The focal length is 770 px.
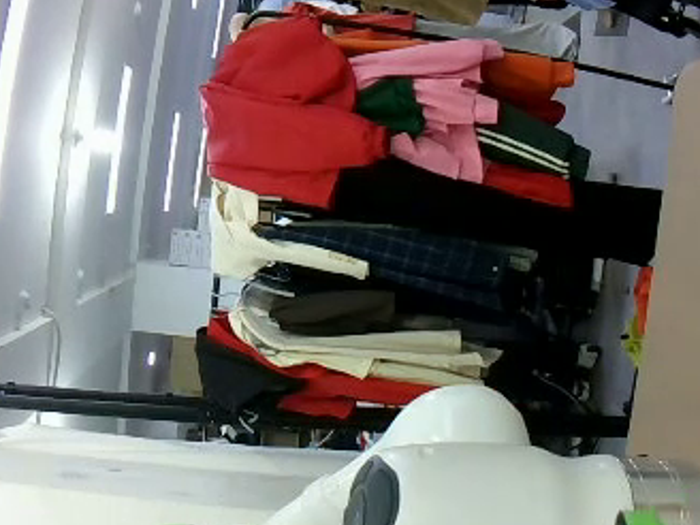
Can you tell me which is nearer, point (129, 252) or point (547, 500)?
point (547, 500)

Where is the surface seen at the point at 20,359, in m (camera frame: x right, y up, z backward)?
(-1.608, -0.450, -3.529)

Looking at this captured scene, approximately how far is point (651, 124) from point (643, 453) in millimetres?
2025

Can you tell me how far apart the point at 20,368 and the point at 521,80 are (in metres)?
2.744

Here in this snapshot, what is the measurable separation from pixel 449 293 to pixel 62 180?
9.131 feet

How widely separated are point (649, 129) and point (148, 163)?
393.1 cm

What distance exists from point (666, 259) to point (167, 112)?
5.218 m

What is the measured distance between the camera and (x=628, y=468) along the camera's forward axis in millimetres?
353

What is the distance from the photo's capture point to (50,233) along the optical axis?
12.662ft

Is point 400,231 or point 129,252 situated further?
point 129,252

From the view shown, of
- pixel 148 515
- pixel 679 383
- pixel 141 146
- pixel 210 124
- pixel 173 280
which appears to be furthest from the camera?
pixel 173 280

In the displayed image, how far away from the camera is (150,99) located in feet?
17.615

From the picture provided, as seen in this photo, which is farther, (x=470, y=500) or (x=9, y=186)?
(x=9, y=186)

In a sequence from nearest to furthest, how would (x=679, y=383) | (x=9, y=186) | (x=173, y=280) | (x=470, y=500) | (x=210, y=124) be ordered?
(x=470, y=500), (x=679, y=383), (x=210, y=124), (x=9, y=186), (x=173, y=280)

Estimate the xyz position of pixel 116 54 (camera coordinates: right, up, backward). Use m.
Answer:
(-1.467, 1.310, -4.614)

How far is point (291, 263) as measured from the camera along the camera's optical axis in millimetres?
1936

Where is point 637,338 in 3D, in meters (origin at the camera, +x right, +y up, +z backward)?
(0.835, -0.215, -2.148)

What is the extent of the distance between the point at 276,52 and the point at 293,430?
1052mm

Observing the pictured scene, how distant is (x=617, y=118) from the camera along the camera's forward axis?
2.932m

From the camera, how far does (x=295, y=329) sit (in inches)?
76.60

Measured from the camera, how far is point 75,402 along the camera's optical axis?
2.010 meters

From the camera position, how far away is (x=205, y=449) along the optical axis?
2.282 m

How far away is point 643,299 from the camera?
200.7 centimetres
